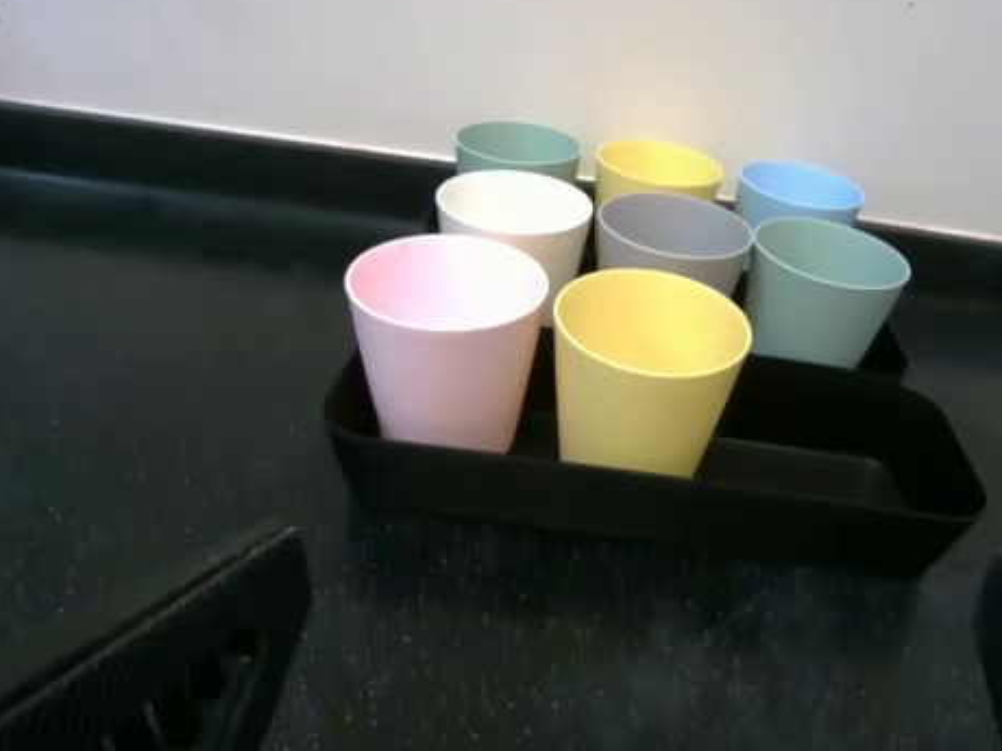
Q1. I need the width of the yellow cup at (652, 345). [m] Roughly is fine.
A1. 0.07 meters.

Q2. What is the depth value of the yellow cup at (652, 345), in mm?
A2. 323 millimeters.

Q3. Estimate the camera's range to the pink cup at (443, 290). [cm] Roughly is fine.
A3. 31 centimeters.

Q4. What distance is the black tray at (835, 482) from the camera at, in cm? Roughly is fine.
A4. 35 centimeters.

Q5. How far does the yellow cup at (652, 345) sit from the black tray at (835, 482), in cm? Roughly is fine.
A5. 12 centimeters.

